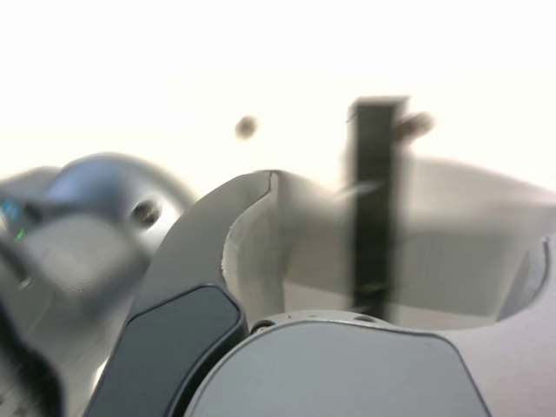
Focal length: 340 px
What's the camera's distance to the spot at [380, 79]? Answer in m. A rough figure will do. 0.12
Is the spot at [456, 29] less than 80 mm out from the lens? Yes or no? No
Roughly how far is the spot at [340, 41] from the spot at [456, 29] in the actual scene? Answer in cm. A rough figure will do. 4
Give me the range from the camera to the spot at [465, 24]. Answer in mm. 106
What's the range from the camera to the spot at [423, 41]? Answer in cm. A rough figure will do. 11
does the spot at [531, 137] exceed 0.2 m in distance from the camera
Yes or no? No
